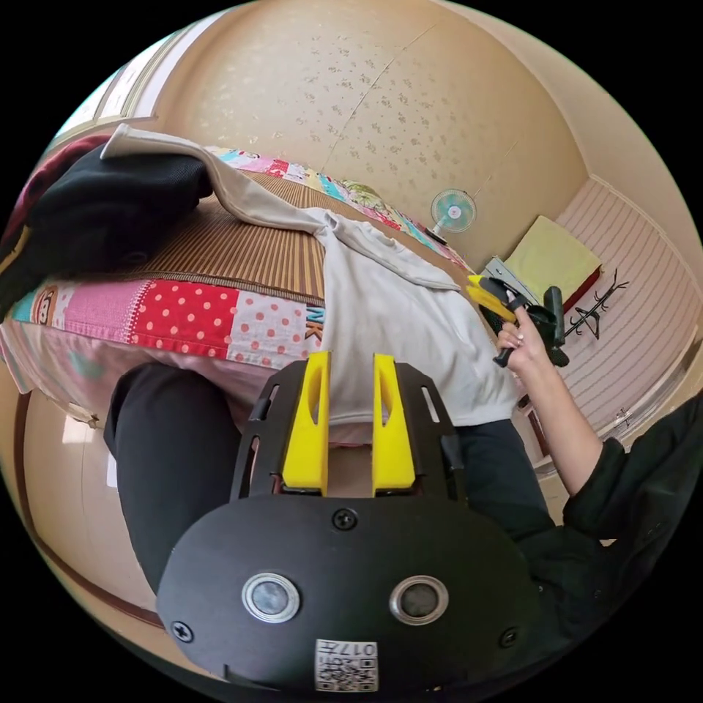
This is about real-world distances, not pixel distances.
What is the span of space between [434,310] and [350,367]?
28.9 centimetres

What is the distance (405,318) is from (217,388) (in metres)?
0.326

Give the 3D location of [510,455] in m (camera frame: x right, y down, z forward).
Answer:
(0.349, 0.215, 0.358)

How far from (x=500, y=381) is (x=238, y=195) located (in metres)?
0.725

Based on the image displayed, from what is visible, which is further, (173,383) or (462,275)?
(462,275)

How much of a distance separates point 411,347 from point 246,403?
28.2cm

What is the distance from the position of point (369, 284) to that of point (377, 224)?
30.95 inches

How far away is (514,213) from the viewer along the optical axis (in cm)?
168.4

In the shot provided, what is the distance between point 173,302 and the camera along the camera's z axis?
0.610ft

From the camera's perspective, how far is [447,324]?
0.445 meters

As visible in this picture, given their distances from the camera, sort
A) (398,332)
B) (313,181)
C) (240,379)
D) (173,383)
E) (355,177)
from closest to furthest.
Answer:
1. (173,383)
2. (240,379)
3. (398,332)
4. (313,181)
5. (355,177)

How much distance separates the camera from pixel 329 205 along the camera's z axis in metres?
0.739

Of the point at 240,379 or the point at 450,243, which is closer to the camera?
the point at 240,379

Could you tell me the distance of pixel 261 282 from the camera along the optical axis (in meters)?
0.261

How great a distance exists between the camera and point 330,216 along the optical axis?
17.06 inches

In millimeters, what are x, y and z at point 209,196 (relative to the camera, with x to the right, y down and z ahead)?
(-395, -443, 373)

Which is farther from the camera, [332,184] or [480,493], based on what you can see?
[332,184]

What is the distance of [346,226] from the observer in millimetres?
446

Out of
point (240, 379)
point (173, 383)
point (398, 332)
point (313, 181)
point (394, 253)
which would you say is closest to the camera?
point (173, 383)

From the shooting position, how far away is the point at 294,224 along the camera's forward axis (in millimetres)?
396

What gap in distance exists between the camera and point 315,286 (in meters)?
0.312

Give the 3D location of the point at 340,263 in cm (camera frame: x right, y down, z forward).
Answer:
(-2.6, -17.4, 35.3)
